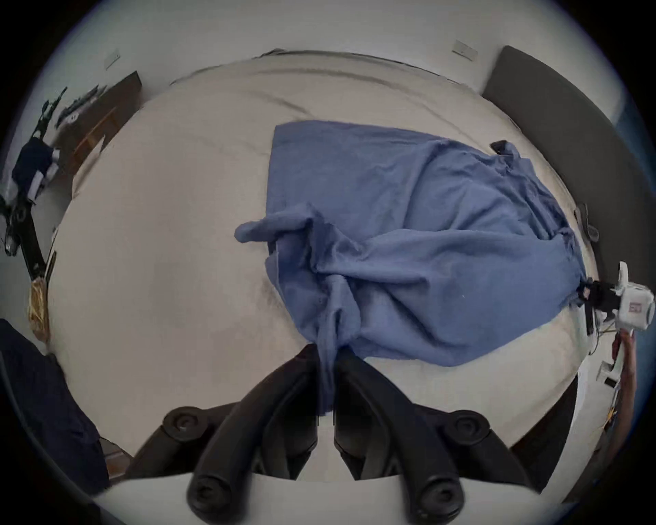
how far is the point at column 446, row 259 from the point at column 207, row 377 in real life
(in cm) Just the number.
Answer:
25.3
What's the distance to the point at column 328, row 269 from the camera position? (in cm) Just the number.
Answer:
15.2
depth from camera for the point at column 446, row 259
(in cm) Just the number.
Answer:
16.4
